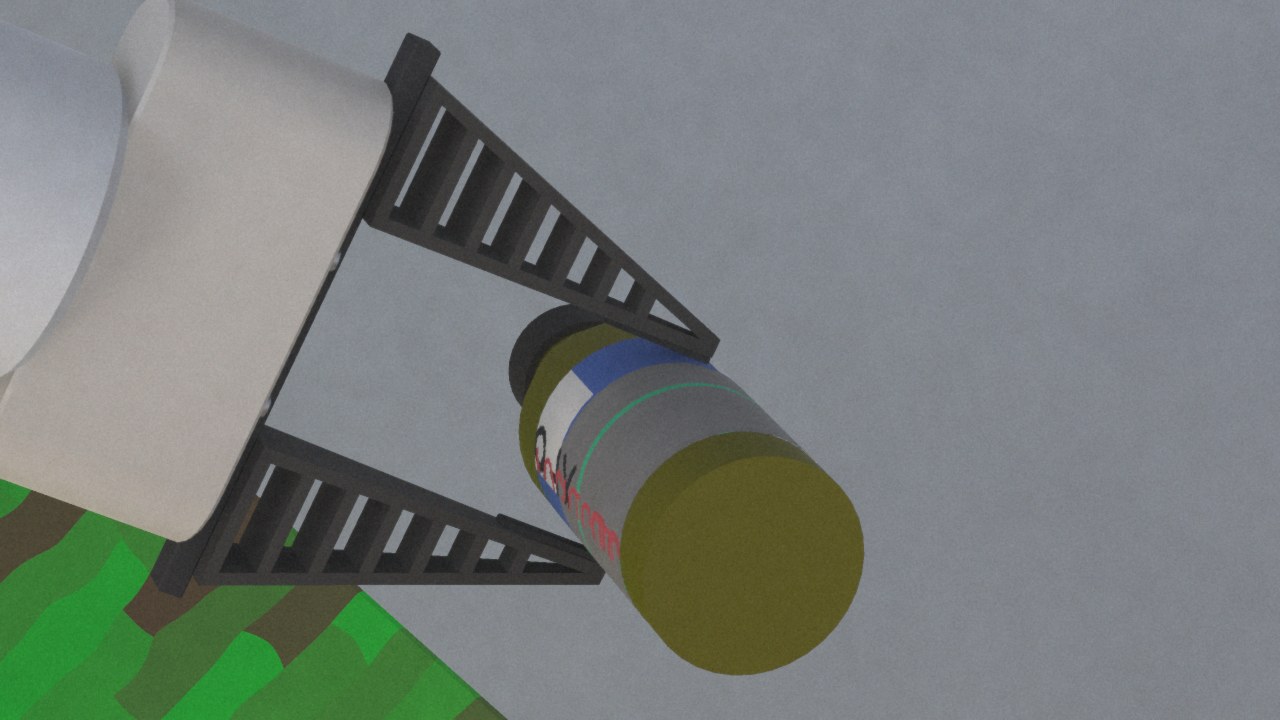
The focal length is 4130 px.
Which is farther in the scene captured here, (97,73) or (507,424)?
(507,424)

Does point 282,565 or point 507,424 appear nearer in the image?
point 282,565

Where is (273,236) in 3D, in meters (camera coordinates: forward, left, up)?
(0.838, 0.074, 0.025)

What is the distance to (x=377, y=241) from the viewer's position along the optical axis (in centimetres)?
210.3

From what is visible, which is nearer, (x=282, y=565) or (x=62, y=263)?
(x=62, y=263)

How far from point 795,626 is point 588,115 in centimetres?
129.3

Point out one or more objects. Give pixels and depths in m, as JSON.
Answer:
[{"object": "bottle", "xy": [685, 494], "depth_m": 0.832}]

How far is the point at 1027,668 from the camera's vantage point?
2.016m

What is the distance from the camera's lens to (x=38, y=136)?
0.805m

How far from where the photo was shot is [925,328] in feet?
6.835

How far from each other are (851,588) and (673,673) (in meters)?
1.170

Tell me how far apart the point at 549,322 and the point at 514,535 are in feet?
0.237

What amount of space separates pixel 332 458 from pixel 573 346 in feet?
0.209

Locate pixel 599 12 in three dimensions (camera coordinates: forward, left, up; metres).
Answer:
(2.151, 0.021, 0.181)

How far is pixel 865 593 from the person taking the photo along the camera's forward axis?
6.663 feet

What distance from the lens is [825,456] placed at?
2.058 meters

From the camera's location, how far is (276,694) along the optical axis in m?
1.229

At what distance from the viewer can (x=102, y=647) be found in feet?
4.051
